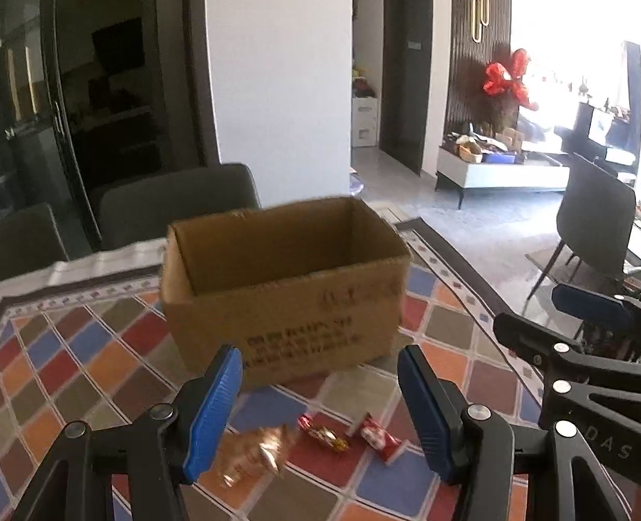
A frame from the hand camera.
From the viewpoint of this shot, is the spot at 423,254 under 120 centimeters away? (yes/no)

Yes.

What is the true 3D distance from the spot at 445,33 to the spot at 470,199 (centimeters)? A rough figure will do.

139 centimeters.

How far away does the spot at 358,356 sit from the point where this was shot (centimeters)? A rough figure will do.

35 centimeters.

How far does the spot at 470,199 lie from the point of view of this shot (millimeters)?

2422 millimeters.

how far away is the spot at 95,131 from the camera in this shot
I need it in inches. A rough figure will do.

94 inches.

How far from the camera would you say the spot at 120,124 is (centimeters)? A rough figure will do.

245 centimeters.

